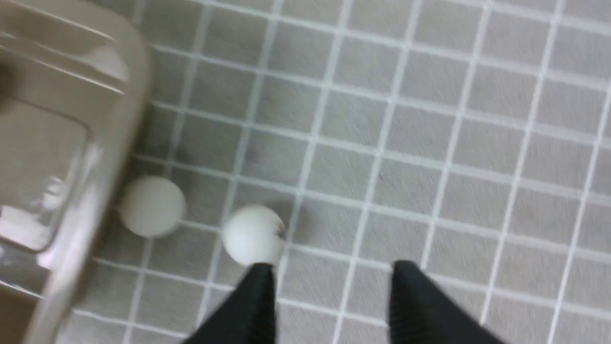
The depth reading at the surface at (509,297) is 30.7 centimeters.
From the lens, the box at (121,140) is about 22.8 centimeters away.
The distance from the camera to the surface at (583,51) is 30.8 centimeters.
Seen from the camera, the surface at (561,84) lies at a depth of 30.8 centimeters.
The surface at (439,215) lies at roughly 31.0 centimeters from the camera.
